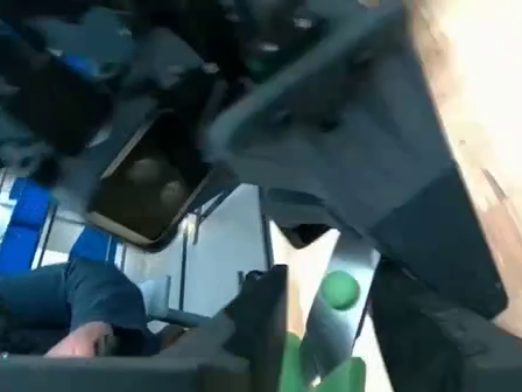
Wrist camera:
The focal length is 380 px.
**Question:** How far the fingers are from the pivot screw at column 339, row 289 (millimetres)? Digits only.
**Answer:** 5

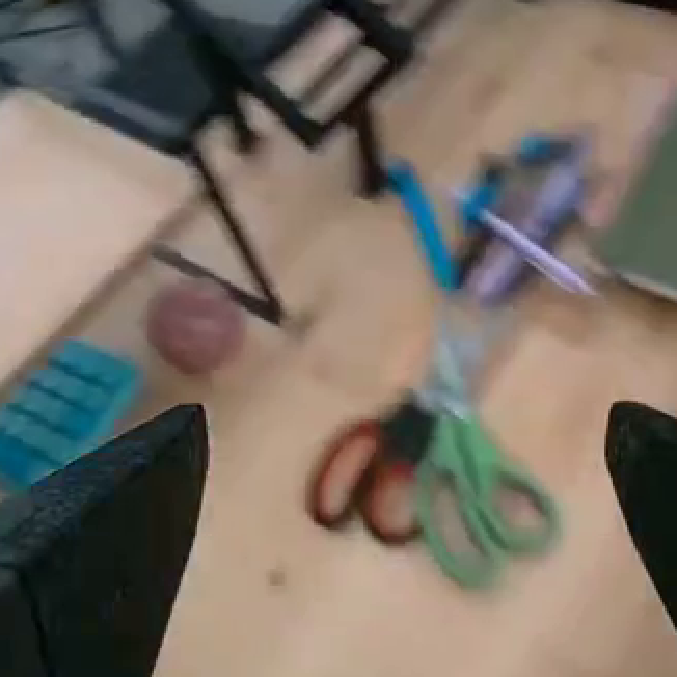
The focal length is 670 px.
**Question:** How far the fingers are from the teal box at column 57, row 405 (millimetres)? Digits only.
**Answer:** 408

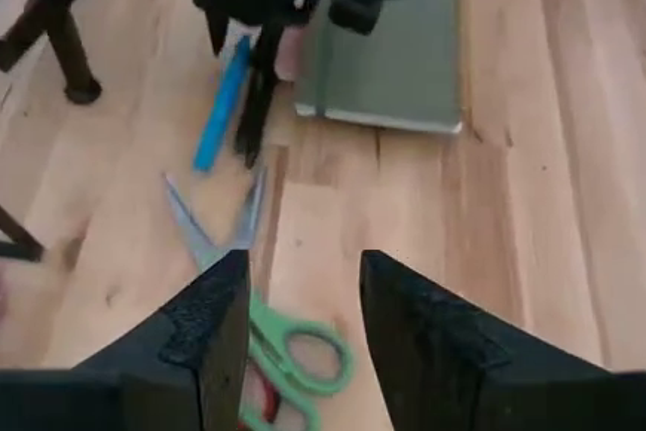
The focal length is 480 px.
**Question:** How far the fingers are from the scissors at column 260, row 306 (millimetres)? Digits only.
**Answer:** 201

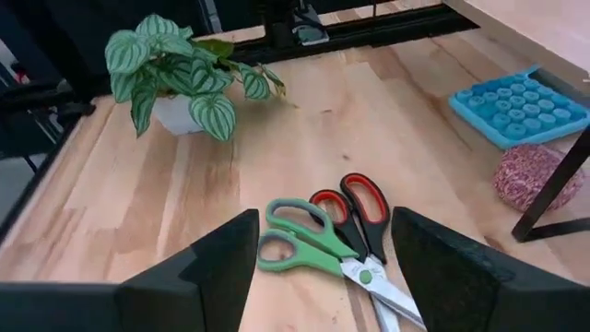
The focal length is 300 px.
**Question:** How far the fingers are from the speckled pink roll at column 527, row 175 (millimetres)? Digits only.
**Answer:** 244

